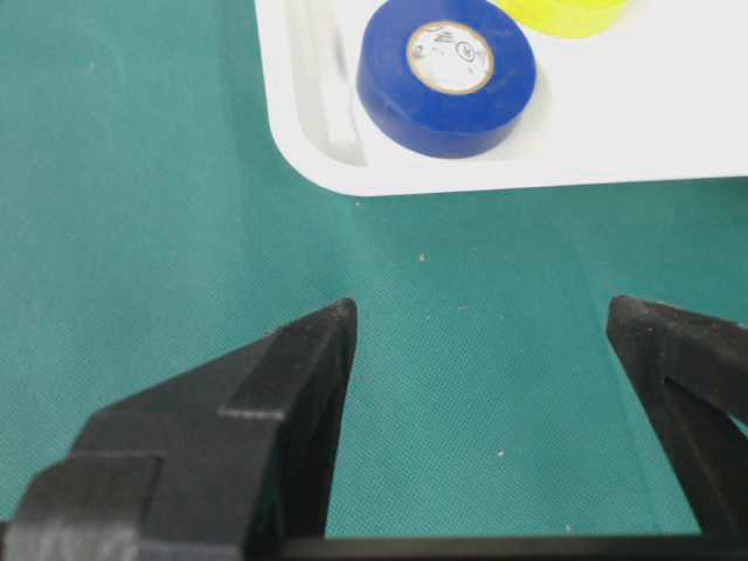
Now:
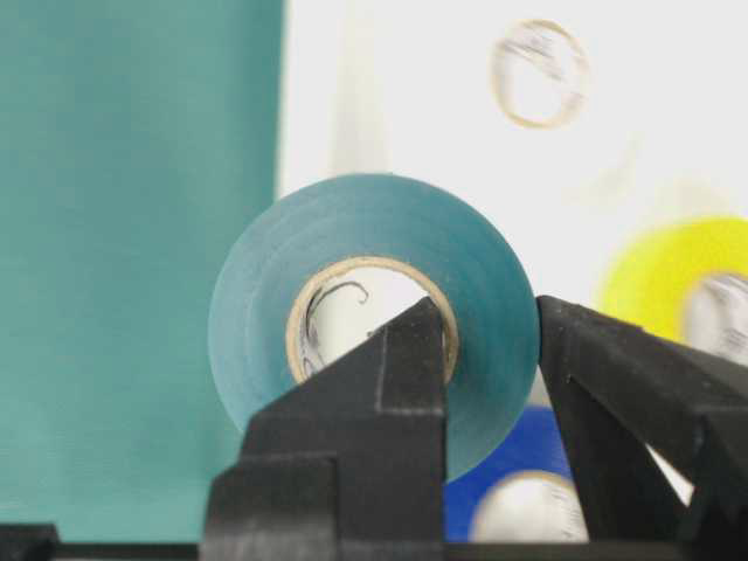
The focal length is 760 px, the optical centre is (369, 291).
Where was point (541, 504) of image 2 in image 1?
[452, 62]
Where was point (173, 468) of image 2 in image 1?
[185, 53]
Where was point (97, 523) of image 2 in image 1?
[135, 82]
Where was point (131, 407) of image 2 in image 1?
[155, 20]
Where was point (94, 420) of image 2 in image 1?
[130, 26]
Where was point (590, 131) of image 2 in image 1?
out of view
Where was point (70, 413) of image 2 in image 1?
[115, 22]
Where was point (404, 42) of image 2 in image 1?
out of view
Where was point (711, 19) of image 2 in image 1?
out of view
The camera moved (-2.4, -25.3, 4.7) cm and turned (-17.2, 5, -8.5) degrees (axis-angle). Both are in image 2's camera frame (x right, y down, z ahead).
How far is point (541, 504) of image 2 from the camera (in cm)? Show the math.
Same point in image 1: (452, 62)
Lens distortion: small
With the camera's turn undone = (452, 62) rotated by (17.2, -5, 8.5) degrees = (449, -204)
Disparity in y = -204 - 504 = -708 px
Pixels from centre = -204 - 291 = -495 px
Depth = (focal length · move down - pixels from centre · move ahead) / disparity = (760 · (-25.3) - (-495) · 4.7) / (-708) = (-19228 - (-2326.5)) / (-708) = -16901.5 / (-708) = 23.9 cm
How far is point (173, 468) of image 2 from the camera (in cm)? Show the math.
Same point in image 1: (185, 53)
Lens distortion: small
With the camera's turn undone = (185, 53) rotated by (17.2, -5, 8.5) degrees = (139, -281)
Disparity in y = -281 - 468 = -749 px
Pixels from centre = -281 - 291 = -572 px
Depth = (focal length · move down - pixels from centre · move ahead) / disparity = (760 · (-25.3) - (-572) · 4.7) / (-749) = (-19228 - (-2688.4)) / (-749) = -16539.6 / (-749) = 22.1 cm
